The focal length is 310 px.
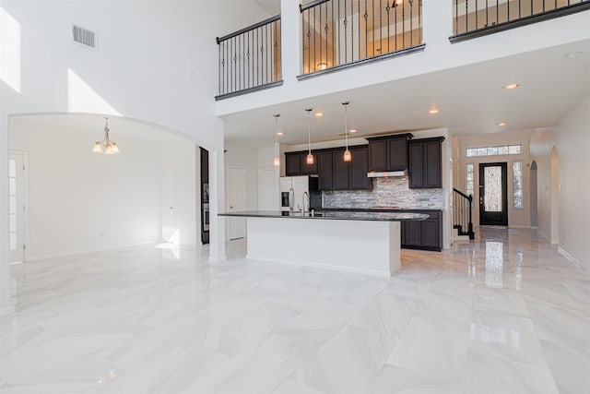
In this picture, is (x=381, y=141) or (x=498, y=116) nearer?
(x=498, y=116)

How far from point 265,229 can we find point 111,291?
8.73 ft

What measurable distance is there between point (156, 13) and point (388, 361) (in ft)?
18.6

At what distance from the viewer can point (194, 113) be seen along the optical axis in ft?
17.8

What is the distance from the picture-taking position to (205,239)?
8.09 m

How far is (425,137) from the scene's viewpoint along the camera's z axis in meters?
7.02

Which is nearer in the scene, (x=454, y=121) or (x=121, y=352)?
(x=121, y=352)

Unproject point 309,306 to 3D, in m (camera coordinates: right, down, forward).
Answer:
(0.16, 1.21, 3.45)

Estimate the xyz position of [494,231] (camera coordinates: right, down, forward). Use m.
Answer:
(6.45, 1.10, 10.11)

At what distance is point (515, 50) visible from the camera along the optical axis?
3.25m

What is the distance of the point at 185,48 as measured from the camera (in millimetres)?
5383

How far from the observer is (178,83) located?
5211 mm

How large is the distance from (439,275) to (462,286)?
22.4 inches

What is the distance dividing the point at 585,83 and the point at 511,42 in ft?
6.07

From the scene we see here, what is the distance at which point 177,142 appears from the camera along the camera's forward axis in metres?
8.30

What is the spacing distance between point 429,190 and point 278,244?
12.5 feet

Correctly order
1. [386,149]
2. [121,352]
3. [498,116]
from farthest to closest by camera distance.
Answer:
[386,149] > [498,116] > [121,352]

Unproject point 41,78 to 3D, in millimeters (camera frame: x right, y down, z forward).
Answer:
(-2981, -1390, 3684)

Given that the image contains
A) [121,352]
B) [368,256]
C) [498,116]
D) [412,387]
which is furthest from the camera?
[498,116]

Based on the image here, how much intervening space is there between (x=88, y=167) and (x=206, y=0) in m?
4.50

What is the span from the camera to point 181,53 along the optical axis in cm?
530

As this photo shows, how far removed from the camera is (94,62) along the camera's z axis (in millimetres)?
4168

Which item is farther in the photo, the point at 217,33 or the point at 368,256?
the point at 217,33
